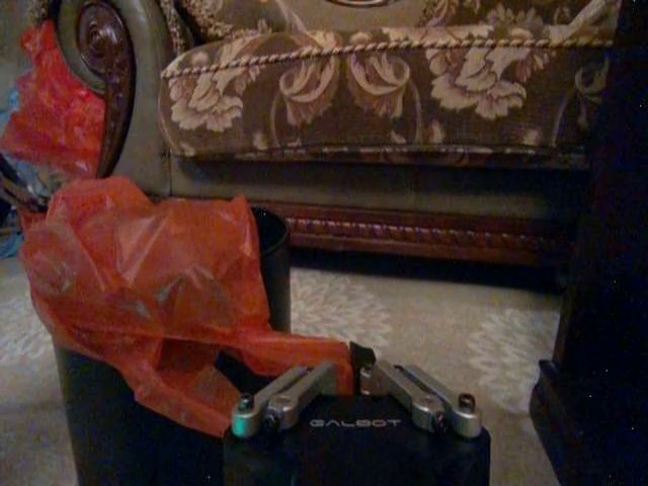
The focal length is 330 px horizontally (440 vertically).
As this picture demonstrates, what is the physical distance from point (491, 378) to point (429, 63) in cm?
48.1

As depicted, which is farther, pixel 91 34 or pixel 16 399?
pixel 91 34

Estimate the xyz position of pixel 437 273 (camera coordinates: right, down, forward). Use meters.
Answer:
(0.322, 0.053, 0.949)

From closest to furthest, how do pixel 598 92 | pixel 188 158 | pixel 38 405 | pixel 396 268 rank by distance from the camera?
pixel 38 405 → pixel 598 92 → pixel 188 158 → pixel 396 268

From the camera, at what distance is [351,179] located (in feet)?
2.729

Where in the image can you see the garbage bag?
(152, 274)

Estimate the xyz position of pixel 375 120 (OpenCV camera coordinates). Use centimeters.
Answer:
(10.5, -20.8, 70.8)

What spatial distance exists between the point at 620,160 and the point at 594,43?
0.375m

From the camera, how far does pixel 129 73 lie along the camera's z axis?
0.862m

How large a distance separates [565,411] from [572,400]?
2.2 centimetres

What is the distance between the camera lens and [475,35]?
678 mm

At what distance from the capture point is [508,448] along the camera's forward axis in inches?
18.30

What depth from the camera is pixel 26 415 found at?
1.679ft

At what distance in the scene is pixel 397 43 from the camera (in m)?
0.696

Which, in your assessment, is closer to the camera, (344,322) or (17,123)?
(344,322)

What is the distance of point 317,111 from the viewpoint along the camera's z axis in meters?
0.730

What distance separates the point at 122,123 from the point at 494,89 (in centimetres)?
93.2

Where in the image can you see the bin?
(272, 244)

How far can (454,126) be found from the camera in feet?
2.227
